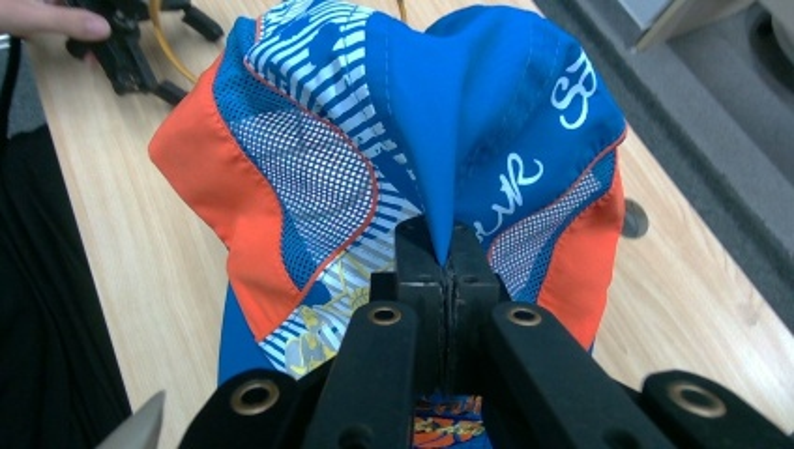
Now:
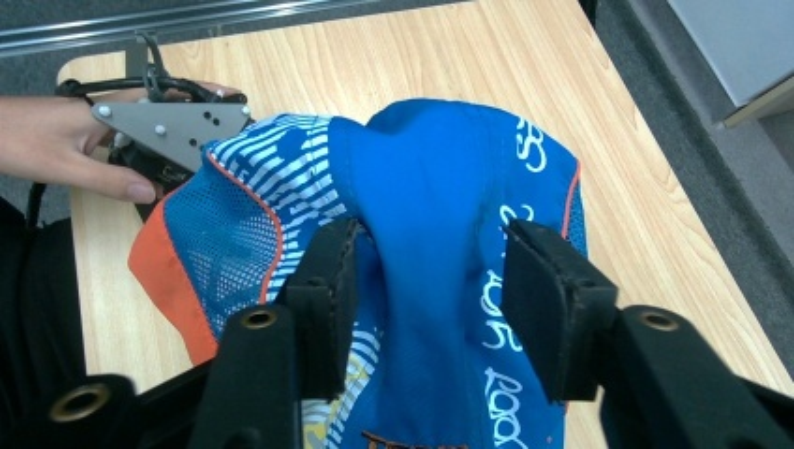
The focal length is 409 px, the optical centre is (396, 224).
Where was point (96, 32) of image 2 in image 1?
hidden
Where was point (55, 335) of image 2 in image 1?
[39, 202]
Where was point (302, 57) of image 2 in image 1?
out of view
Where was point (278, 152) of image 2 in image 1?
moved
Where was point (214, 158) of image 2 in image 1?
moved
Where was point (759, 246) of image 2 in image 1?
[680, 147]
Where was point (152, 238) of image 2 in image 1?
moved
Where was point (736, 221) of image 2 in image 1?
[658, 129]
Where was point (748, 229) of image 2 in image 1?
[668, 134]
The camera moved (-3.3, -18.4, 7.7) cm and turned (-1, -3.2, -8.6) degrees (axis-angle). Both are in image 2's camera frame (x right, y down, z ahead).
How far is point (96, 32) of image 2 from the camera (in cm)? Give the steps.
In image 1: hidden, so can't triangulate
Depth ≈ 111.4 cm
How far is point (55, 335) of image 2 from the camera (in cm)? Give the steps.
In image 1: (39, 202)
Lens distortion: small
Corrected for the turn = (39, 202) rotated by (1, 3.2, 8.6) degrees = (84, 147)
Parallax in y = 147 - 335 = -188 px
Pixels from centre = 147 - 224 = -77 px
Depth = (focal length × move down - pixels from centre × move ahead) / parallax = (409 × (-18.4) - (-77) × 7.7) / (-188) = (-7525.6 - (-592.9)) / (-188) = -6932.7 / (-188) = 36.9 cm
